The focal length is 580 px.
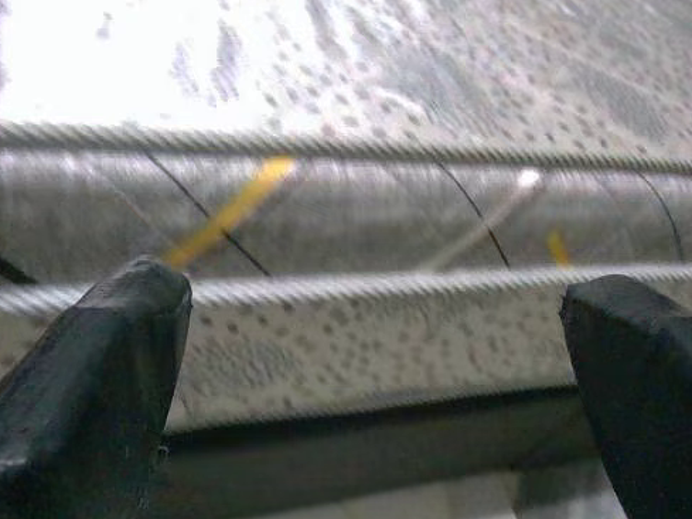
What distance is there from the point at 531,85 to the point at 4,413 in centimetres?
41.8

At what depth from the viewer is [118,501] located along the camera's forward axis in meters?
0.071

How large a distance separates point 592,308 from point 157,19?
0.322 meters

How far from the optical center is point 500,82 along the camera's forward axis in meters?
0.405

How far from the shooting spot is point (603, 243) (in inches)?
14.69

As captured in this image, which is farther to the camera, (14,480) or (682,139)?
(682,139)

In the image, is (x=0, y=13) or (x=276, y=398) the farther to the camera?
(x=276, y=398)

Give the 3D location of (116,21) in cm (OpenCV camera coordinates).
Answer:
(-12.8, -13.3, 32.0)

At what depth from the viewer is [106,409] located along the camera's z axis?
6.5cm

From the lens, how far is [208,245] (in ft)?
0.886

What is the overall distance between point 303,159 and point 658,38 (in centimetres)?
47.4

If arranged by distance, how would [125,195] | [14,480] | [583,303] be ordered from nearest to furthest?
[14,480] < [583,303] < [125,195]

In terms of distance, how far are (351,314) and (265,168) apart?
0.102 meters

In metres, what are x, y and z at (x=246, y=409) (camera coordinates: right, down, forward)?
(-0.066, 0.099, 0.379)

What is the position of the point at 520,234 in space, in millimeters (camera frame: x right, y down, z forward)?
(102, -15, 341)

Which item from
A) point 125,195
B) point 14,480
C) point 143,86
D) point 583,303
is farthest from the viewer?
point 143,86

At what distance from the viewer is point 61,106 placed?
25.4 cm

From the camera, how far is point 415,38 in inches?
16.44

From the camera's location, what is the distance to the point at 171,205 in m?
0.256

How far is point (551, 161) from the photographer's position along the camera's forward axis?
0.342 metres

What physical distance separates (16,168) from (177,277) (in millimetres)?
172

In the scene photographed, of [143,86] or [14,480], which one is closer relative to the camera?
[14,480]

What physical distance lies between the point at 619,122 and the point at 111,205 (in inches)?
13.62
